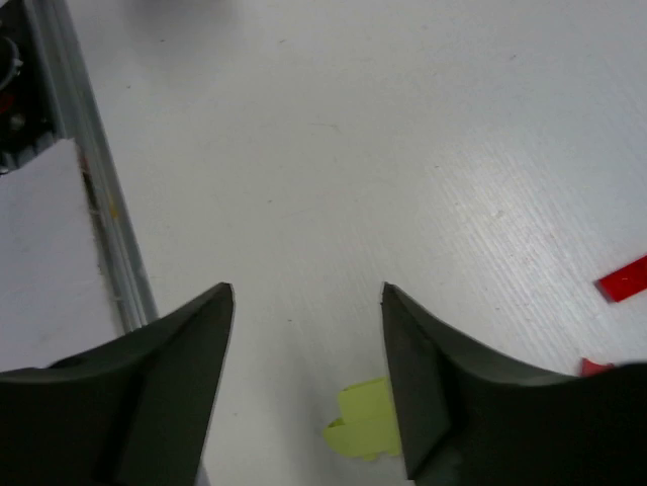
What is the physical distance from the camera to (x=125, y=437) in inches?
2.78

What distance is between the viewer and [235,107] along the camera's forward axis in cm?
35.1

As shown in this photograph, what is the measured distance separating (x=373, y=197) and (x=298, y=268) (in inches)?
3.07

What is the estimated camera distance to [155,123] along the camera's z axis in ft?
1.25

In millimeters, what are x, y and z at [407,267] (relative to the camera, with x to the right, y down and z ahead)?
(59, 13, 278)

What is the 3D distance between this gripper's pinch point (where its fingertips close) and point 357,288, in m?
0.14

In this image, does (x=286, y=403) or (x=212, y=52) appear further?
(x=212, y=52)

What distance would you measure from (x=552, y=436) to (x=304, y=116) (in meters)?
0.31

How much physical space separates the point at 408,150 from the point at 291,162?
0.09 m

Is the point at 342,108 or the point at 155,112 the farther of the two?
the point at 155,112

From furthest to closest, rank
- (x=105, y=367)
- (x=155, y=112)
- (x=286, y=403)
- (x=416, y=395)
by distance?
(x=155, y=112) > (x=286, y=403) > (x=416, y=395) > (x=105, y=367)

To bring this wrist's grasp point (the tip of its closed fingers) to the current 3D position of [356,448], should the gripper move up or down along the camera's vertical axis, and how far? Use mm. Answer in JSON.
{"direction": "down", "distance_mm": 104}

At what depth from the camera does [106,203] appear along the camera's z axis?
38.8cm

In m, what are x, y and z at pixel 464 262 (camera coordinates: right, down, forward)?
(0.094, 0.009, 0.266)

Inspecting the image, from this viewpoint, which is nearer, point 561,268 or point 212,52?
point 561,268

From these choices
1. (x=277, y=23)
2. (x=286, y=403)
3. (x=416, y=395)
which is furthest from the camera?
(x=277, y=23)

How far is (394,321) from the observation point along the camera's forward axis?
0.13 m

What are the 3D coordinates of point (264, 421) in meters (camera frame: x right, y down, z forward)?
(-0.044, 0.129, 0.294)

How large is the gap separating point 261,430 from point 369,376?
9.4 centimetres

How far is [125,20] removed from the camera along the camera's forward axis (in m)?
0.42

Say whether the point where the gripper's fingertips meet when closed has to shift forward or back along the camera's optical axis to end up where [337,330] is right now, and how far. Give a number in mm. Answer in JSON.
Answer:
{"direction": "forward", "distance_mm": 138}

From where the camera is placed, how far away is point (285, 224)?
1.034 feet

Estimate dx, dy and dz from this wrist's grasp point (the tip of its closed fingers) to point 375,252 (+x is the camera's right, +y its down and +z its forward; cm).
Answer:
(4.4, -1.4, 13.8)

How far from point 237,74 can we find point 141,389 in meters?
0.34

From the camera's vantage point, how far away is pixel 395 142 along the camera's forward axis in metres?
0.29

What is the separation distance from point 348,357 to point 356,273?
0.06m

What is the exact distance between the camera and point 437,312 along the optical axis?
0.27 meters
